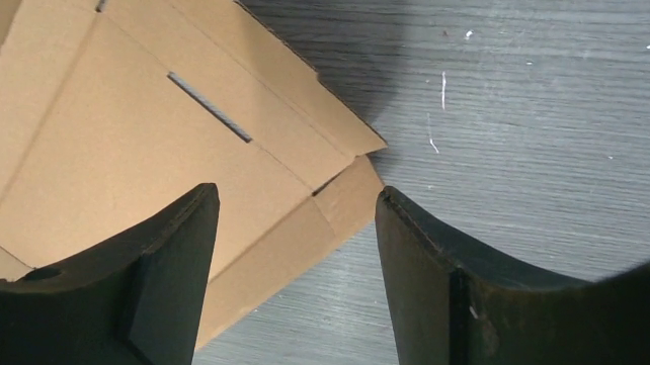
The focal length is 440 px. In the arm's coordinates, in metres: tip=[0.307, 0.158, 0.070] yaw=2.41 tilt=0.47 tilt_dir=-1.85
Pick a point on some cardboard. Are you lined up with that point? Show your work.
Cardboard: at (148, 94)
Spot straight below the gripper: (322, 126)
Gap right in the picture ~ -0.088 m
Gap up in the picture ~ 0.008 m
Picture right, in the arm's axes = (cos(yaw), sin(yaw)) = (cos(2.41), sin(2.41)) = (-0.744, 0.668)
Picture up, in the arm's axes = (-sin(yaw), cos(yaw)) = (-0.668, -0.744)
Move = gap right * picture right + gap up * picture up = -0.088 * (-0.744, 0.668) + 0.008 * (-0.668, -0.744) = (0.060, -0.065) m
New position = tip + move = (0.307, 0.158) + (0.060, -0.065) = (0.367, 0.093) m
Length of the move = sqrt(0.060**2 + (-0.065)**2) = 0.088 m
Lined up (within 0.02 m)? 0.088 >= 0.02, so no
